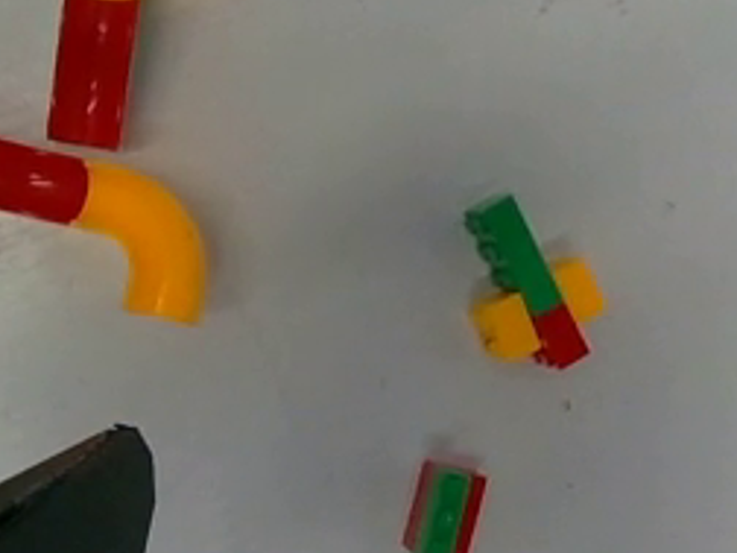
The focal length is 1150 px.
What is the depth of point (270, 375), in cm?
29.5
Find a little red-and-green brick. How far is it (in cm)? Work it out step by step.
Location: (448, 513)
Edge pixels: (409, 505), (477, 522)
Apparent size = sqrt((477 - 409)^2 + (522 - 505)^2) = 70 px
Actual size ≈ 1.9 cm
Distance from the camera = focal length * actual size / apparent size = 1150 * 1.9 / 70 = 31.2 cm
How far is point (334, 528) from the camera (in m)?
0.303
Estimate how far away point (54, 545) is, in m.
0.119
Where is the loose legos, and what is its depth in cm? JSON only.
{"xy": [109, 174], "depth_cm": 26.0}
